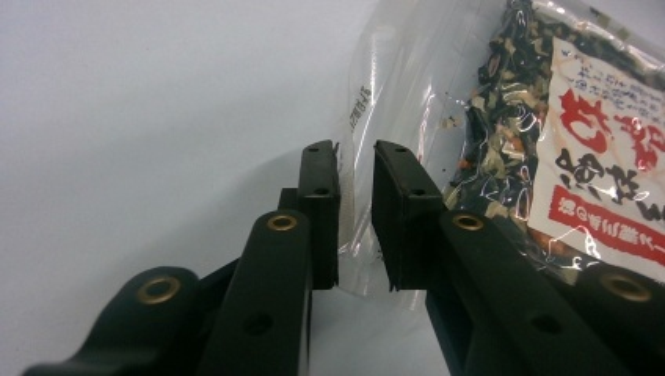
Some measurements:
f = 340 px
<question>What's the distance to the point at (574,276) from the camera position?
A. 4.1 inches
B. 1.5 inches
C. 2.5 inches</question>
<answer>A. 4.1 inches</answer>
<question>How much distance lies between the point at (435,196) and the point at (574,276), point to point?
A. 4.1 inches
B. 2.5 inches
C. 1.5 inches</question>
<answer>B. 2.5 inches</answer>
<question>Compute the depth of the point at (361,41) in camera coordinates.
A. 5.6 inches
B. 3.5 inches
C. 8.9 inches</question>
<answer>A. 5.6 inches</answer>
